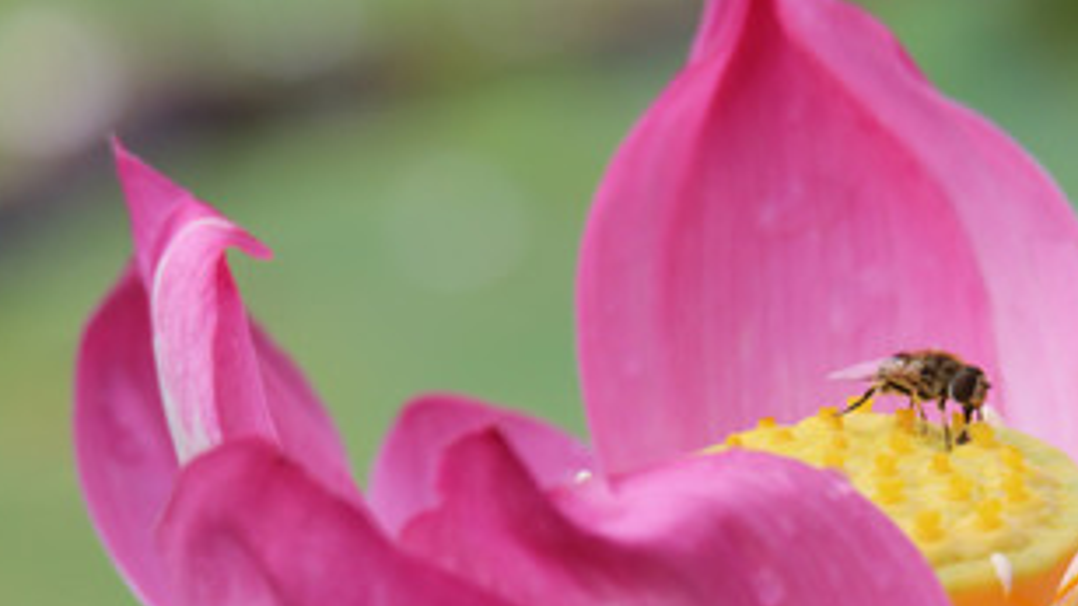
Where along the depth axis is the fly on flower at (x=925, y=383), counting from the camera, in cm? No need to be exact. Answer: 25
Whats the length of the fly on flower at (x=925, y=383)
I need it in cm. No need to be exact. Answer: 1
